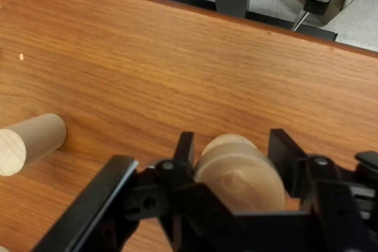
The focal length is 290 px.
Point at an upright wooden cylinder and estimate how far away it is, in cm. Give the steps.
Position in the image: (24, 145)
Edges: (14, 124), (36, 160)
Apparent span = sqrt((36 - 14)**2 + (160 - 124)**2) = 42 px
True span ~ 3.0 cm
Depth = focal length * true span / apparent span = 290 * 3.0 / 42 = 20.7 cm
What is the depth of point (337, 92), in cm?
22.2
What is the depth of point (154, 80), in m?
0.247
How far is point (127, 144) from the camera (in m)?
0.253
